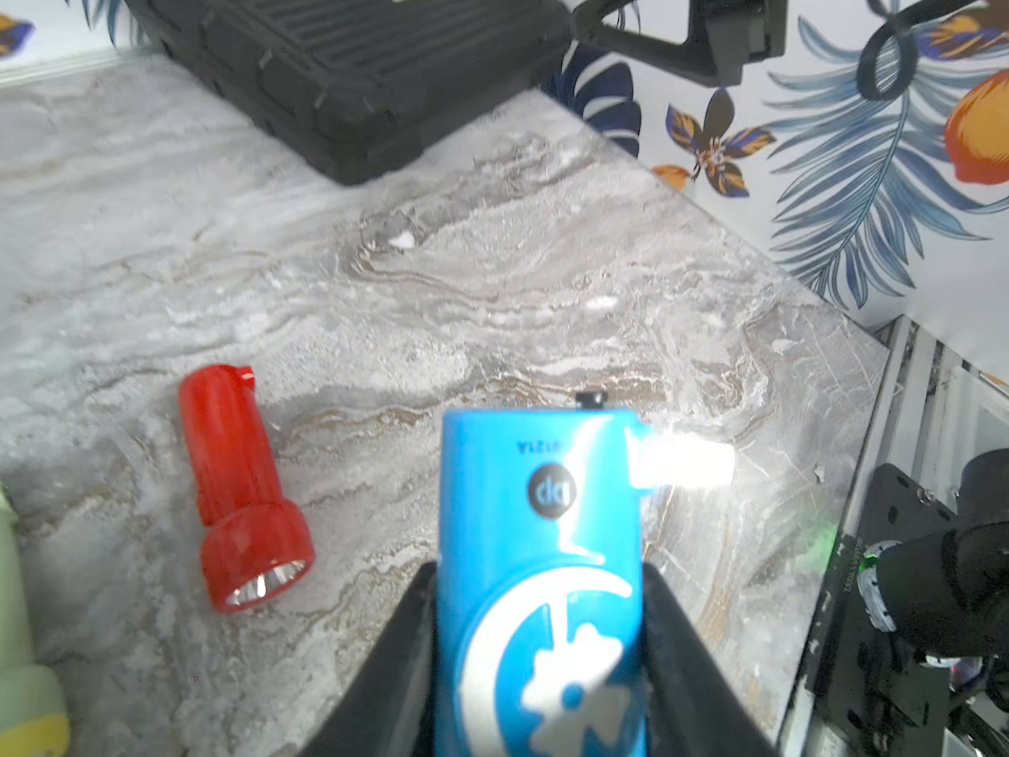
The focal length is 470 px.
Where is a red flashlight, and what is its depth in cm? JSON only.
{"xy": [259, 543], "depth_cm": 21.5}
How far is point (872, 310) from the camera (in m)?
0.520
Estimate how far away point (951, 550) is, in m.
0.263
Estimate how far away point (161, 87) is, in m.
0.407
